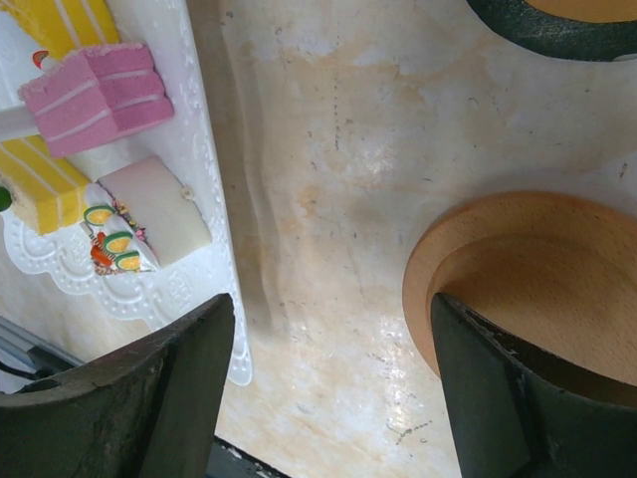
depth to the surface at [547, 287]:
12.2 centimetres.
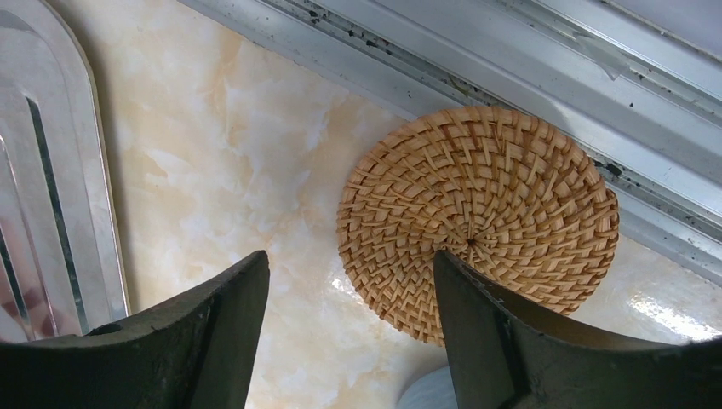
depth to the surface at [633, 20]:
11.3 centimetres.
